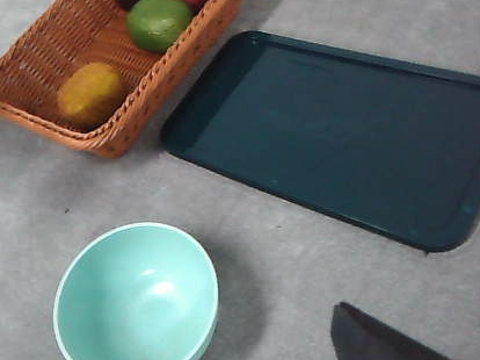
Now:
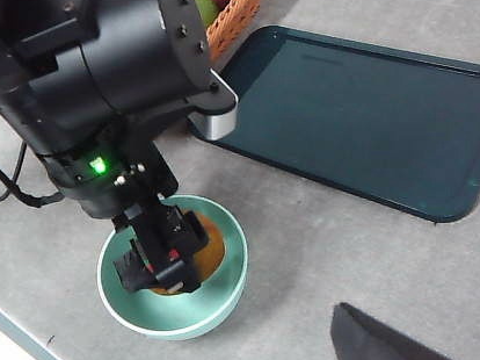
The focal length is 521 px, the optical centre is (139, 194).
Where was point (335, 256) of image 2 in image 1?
[317, 289]
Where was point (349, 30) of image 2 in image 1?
[334, 36]
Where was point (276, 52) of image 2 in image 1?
[255, 60]
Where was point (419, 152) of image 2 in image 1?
[409, 173]
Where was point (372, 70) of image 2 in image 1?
[359, 80]
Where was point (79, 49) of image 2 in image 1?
moved
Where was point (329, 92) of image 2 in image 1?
[312, 104]
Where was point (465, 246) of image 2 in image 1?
[460, 281]
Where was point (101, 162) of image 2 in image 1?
moved
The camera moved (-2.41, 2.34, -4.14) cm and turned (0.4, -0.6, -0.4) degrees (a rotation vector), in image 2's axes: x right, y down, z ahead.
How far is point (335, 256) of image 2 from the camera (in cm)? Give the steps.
In image 1: (317, 289)
Lens distortion: small
Corrected for the turn = (317, 289) rotated by (-0.4, 0.6, 0.4) degrees = (323, 294)
Parallax in y = 294 − 256 = 38 px
Pixels from centre = 294 − 194 = 100 px
Depth = (focal length × move down − pixels from centre × move ahead) ÷ parallax = (521 × 2.34 − 100 × (-4.14)) ÷ 38 = (1219.14 − (-414)) ÷ 38 = 1633.14 ÷ 38 = 43.0 cm
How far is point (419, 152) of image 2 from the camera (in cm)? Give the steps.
In image 1: (409, 173)
Lens distortion: small
Corrected for the turn = (409, 173) rotated by (-0.4, 0.6, 0.4) degrees = (416, 178)
Parallax in y = 178 − 152 = 26 px
Pixels from centre = 178 − 194 = -16 px
Depth = (focal length × move down − pixels from centre × move ahead) ÷ parallax = (521 × 2.34 − (-16) × (-4.14)) ÷ 26 = (1219.14 − 66.24) ÷ 26 = 1152.9 ÷ 26 = 44.3 cm
